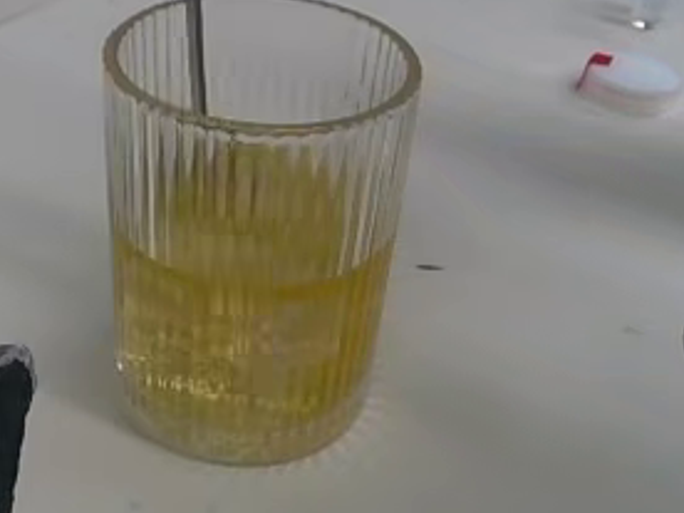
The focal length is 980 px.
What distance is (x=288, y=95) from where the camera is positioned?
24.4 centimetres

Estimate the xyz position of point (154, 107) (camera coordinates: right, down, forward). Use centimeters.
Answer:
(-3.7, -2.9, 19.3)

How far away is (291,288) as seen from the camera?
21.0 centimetres

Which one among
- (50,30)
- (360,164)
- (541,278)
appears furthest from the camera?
(50,30)

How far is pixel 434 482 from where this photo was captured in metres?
0.242

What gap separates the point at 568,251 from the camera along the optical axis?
0.323 meters

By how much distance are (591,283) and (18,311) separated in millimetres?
172

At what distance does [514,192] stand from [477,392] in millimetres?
104

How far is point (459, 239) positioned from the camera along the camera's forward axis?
32.2 cm

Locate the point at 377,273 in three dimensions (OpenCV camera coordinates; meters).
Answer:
(0.008, 0.004, 0.224)

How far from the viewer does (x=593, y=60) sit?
420 millimetres

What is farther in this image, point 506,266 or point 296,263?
point 506,266

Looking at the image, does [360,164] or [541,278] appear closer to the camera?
[360,164]

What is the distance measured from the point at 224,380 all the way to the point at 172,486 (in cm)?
3.1

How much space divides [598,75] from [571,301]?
0.144 m

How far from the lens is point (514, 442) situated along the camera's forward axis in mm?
255

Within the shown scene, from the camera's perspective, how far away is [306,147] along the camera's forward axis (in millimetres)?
192

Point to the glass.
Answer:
[261, 224]
